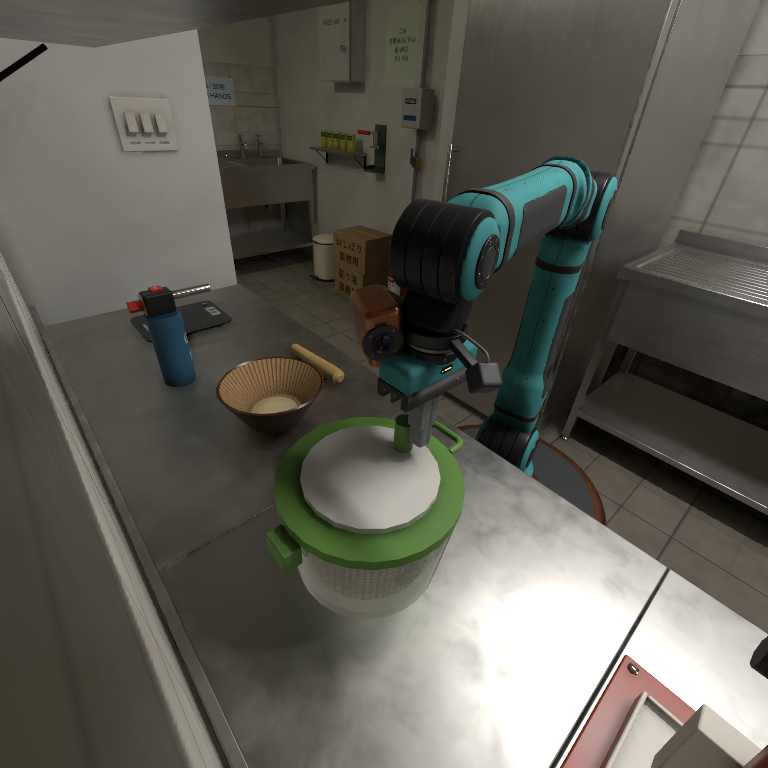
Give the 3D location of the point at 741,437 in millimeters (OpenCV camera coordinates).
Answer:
(1628, 244, 1874)

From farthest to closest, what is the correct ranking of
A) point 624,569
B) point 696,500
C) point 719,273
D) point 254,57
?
point 254,57 → point 696,500 → point 719,273 → point 624,569

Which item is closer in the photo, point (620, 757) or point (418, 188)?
point (620, 757)

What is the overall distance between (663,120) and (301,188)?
304.1cm

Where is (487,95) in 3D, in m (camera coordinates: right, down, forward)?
(0.398, -1.110, 1.583)

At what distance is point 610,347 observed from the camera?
2.246 metres

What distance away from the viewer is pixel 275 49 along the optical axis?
3.651 m

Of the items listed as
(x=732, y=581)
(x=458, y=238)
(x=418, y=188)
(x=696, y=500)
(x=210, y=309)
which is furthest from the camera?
(x=418, y=188)

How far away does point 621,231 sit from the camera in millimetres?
1610

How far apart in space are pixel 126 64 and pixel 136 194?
0.295m

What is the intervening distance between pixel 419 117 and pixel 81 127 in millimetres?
2179

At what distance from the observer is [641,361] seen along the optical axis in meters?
2.257

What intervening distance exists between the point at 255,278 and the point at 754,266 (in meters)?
3.442

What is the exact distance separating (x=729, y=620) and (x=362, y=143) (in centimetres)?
356.2

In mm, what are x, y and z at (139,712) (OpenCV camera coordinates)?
(-60, 81, 101)

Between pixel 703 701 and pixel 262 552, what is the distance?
547 mm

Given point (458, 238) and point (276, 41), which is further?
point (276, 41)

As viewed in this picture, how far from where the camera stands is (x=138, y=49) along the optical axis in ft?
3.320

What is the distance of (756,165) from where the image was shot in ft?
5.474

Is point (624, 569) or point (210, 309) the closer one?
point (624, 569)

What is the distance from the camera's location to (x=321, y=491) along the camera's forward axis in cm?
47.1

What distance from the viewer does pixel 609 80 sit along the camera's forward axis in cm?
128.3

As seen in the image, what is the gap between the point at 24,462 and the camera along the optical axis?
3.99 inches
